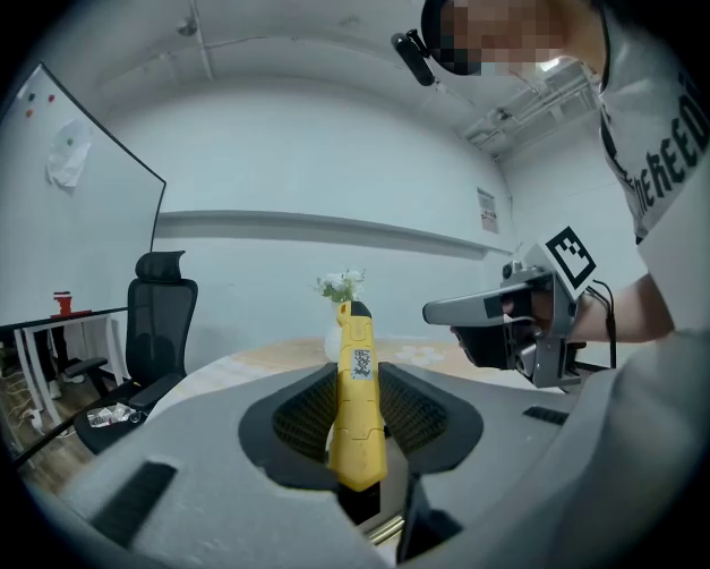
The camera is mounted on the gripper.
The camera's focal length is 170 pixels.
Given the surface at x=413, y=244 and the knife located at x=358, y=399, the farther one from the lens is the surface at x=413, y=244.
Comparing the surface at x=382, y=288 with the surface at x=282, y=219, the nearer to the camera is the surface at x=282, y=219.
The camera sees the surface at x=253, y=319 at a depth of 112.2 cm.
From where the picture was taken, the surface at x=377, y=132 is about 124.4 cm away.
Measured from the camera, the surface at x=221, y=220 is 103.1 cm away.
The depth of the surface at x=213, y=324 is 103.0 cm.
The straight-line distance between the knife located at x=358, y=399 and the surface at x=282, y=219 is 130.8 cm.
